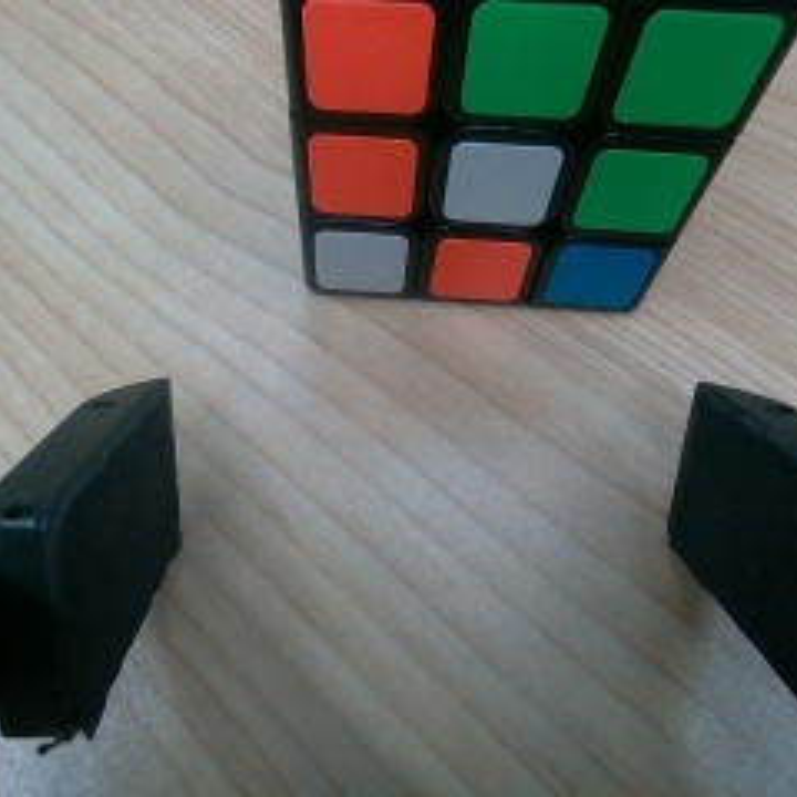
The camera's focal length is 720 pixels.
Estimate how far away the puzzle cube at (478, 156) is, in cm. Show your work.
Real size ≈ 5.5 cm
Edge pixels: (293, 156), (722, 156)
Apparent size = 722 - 293 = 429 px
Distance from the camera = focal length · real size / apparent size = 720 · 5.5 / 429 = 9.2 cm
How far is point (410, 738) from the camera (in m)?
0.090
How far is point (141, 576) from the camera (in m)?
0.076
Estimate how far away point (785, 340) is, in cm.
11.8
